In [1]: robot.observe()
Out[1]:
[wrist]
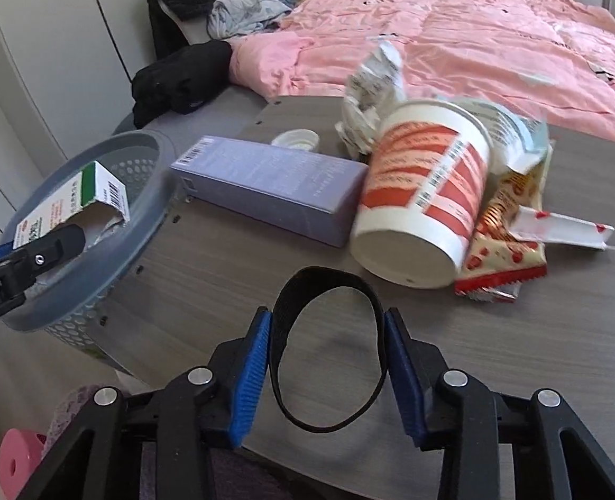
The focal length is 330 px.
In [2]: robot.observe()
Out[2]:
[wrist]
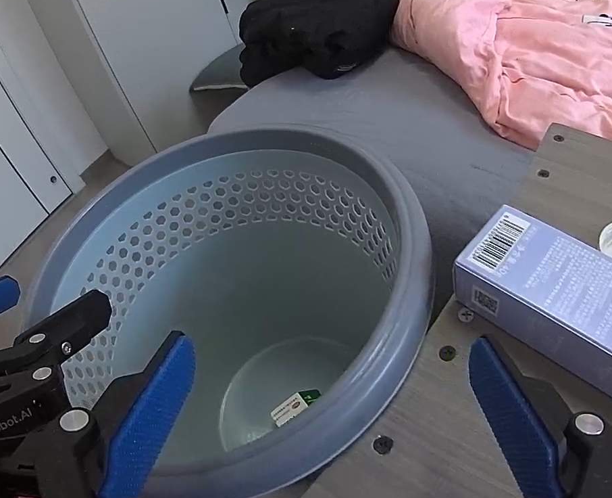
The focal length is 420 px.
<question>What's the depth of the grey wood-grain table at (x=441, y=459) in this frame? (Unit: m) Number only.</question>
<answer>0.147</answer>
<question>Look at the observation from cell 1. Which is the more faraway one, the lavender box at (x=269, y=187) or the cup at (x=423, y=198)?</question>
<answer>lavender box</answer>
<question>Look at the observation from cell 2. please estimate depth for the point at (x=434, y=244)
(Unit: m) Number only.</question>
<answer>0.427</answer>
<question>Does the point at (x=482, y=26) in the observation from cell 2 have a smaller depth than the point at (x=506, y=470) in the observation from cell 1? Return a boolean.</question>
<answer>False</answer>
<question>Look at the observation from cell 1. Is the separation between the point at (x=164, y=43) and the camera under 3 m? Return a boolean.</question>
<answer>True</answer>
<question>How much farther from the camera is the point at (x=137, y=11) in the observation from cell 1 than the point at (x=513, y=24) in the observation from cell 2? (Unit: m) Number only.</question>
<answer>0.593</answer>
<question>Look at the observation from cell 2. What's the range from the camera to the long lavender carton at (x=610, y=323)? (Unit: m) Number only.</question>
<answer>0.127</answer>
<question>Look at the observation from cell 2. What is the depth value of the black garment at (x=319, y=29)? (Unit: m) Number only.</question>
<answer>0.595</answer>
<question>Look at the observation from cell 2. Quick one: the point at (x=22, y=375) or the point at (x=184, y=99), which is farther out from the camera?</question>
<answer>point at (x=184, y=99)</answer>
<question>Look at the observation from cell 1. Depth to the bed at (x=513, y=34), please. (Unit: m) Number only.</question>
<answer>0.607</answer>
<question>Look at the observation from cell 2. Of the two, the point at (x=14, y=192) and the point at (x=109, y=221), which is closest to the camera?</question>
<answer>point at (x=109, y=221)</answer>
